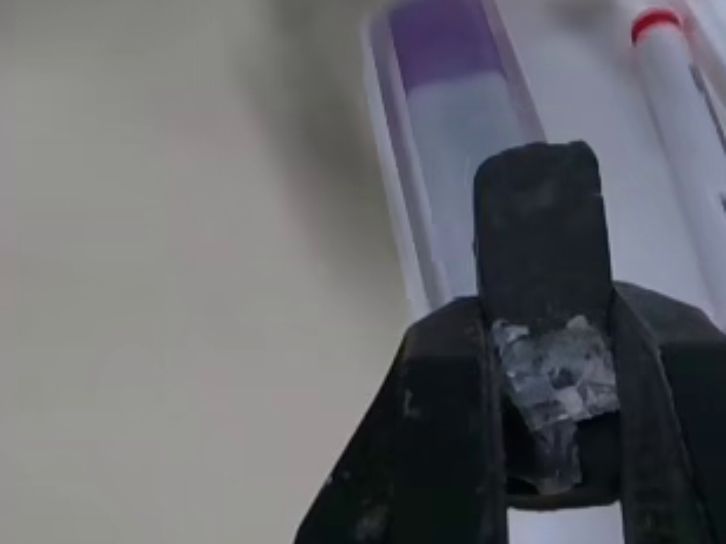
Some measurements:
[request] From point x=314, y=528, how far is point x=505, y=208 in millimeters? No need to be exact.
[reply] 45 mm
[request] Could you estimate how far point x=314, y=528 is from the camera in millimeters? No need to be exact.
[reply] 69 mm
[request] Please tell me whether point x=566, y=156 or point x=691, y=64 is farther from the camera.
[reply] point x=691, y=64
